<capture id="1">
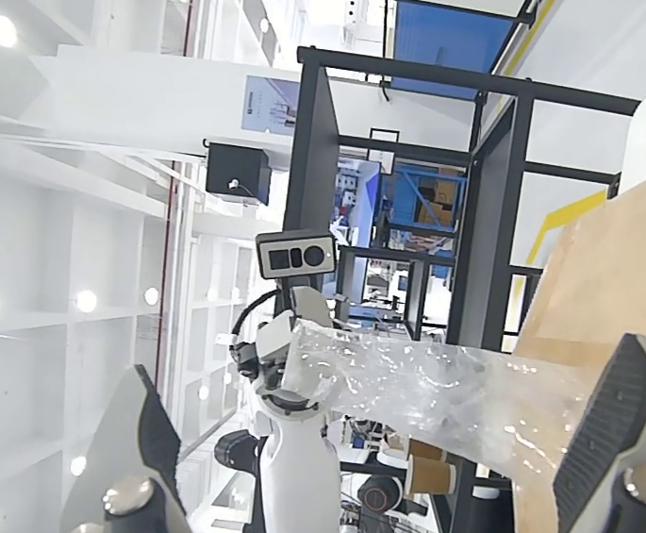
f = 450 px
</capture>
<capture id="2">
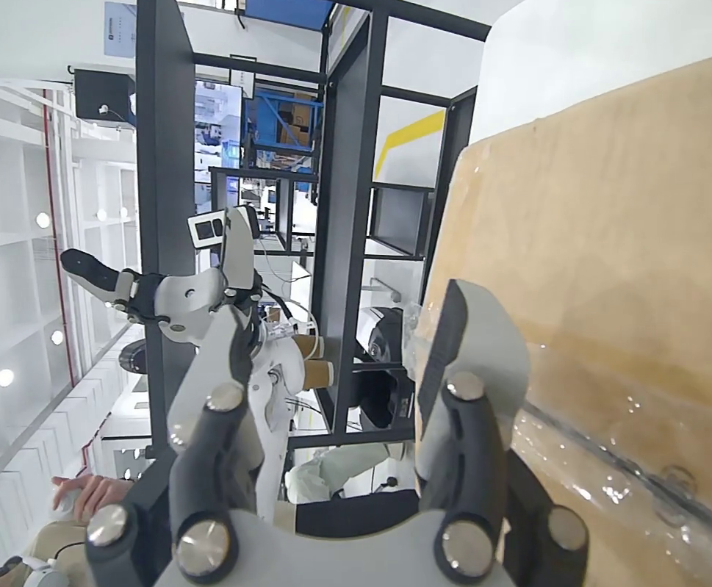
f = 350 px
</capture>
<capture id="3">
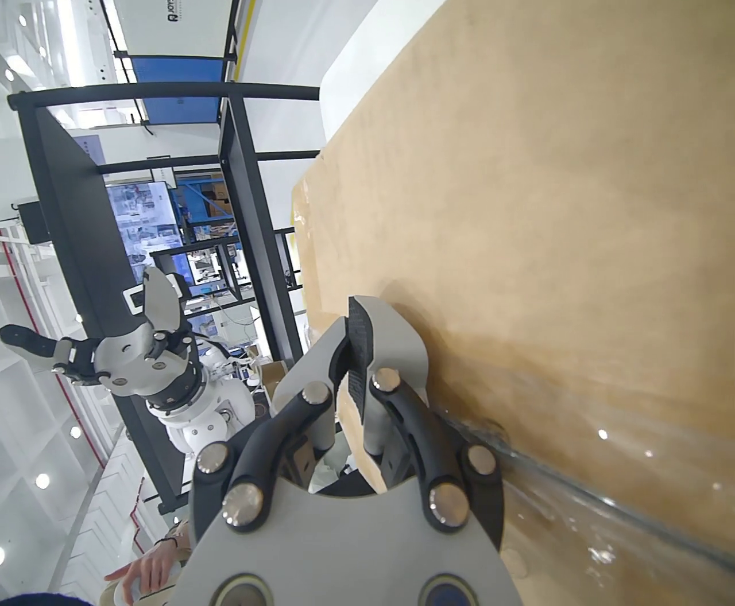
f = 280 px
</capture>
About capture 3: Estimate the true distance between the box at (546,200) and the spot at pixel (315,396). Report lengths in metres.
0.07 m
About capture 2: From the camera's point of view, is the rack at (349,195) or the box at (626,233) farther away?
the rack
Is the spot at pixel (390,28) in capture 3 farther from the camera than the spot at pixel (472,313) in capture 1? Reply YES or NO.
NO
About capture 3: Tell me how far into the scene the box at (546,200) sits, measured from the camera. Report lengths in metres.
0.05 m
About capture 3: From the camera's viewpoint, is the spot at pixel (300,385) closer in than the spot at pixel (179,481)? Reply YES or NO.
YES
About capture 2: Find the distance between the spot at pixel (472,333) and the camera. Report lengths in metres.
0.09 m
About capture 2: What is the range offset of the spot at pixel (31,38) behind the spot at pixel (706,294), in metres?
2.31 m
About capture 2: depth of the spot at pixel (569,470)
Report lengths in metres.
0.12 m
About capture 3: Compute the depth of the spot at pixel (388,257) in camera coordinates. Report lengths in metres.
0.11 m
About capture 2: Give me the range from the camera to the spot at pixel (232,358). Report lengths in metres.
0.09 m
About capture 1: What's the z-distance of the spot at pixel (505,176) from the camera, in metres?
0.69 m
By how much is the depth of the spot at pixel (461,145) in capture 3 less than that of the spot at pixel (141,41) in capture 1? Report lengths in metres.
4.77 m
